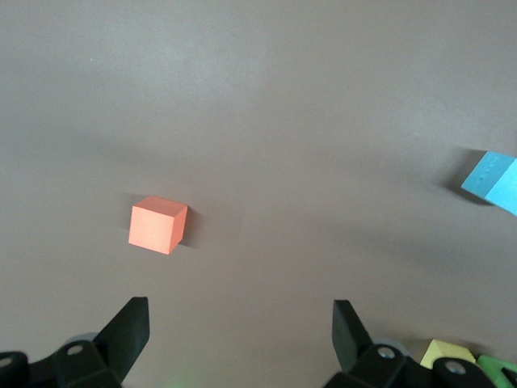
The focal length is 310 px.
Prompt: If the orange block located at column 157, row 228 and the blue block located at column 493, row 181 were swept leftward together in the camera's view, which of the blue block located at column 493, row 181 or the orange block located at column 157, row 228 would be at the back, liable to be bumped from behind? Return JSON.
Response: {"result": "the blue block"}

Prompt: Which sits closer to the frame's right border: the blue block located at column 493, row 181 or the orange block located at column 157, row 228? Return JSON.
Response: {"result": "the blue block"}

